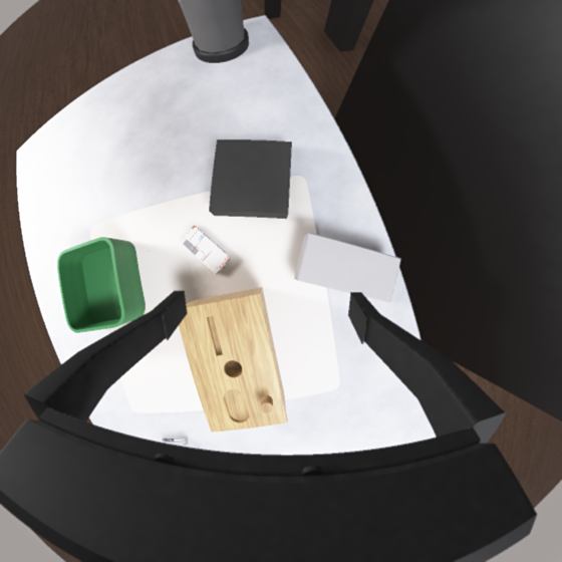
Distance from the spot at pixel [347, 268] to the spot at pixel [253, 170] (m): 0.152
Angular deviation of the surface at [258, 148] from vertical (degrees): 90
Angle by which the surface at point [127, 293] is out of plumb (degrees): 0
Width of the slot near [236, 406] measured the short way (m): 0.022
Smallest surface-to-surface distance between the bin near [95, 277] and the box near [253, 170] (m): 0.116
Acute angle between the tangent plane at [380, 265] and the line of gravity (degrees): 90
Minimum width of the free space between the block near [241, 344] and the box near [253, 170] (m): 0.084
